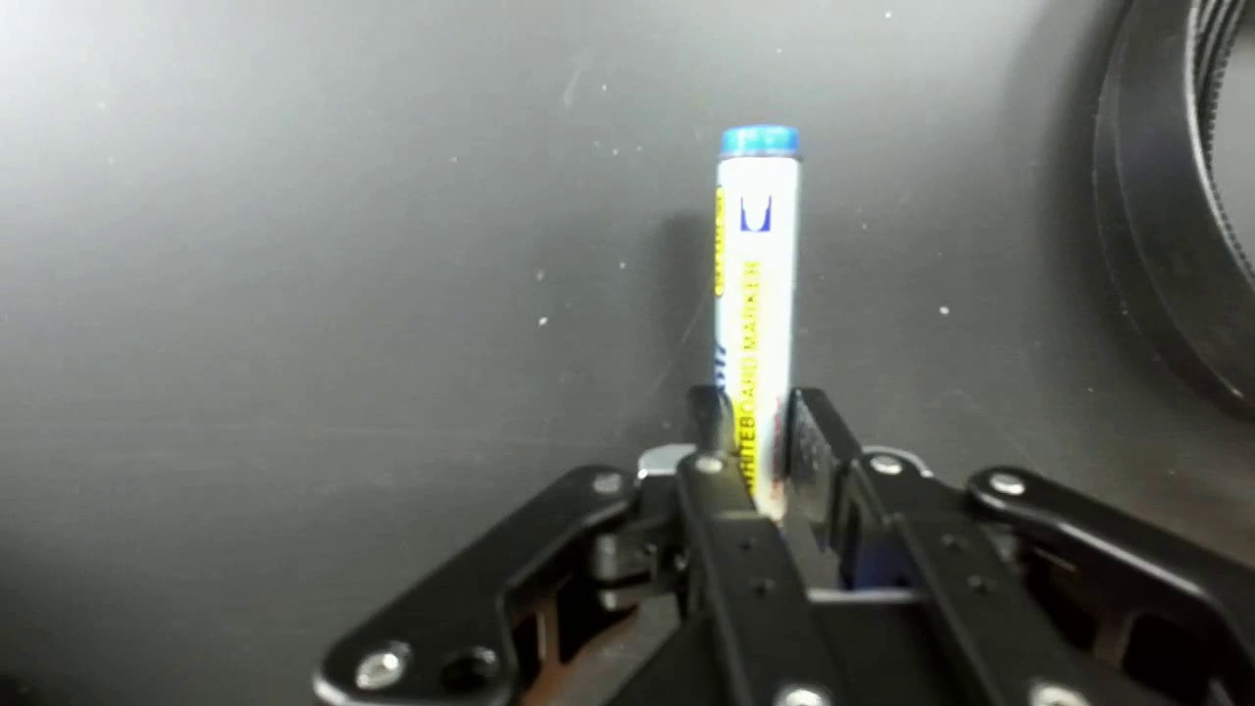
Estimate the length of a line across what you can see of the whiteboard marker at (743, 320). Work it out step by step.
Physical span ≈ 1.8 cm
Endpoints: (715, 319), (793, 322)
Apparent span = √((793 - 715)² + (322 - 319)²) = 78 px
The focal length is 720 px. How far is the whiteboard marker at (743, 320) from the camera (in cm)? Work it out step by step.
Distance = focal length · physical span / apparent span = 720 · 1.8 / 78 = 16.6 cm
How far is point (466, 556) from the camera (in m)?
0.102
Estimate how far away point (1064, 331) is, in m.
0.222
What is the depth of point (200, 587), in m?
0.217
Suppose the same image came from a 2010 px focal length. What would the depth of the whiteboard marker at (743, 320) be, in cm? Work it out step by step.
Distance = focal length · physical span / apparent span = 2010 · 1.8 / 78 = 46.4 cm
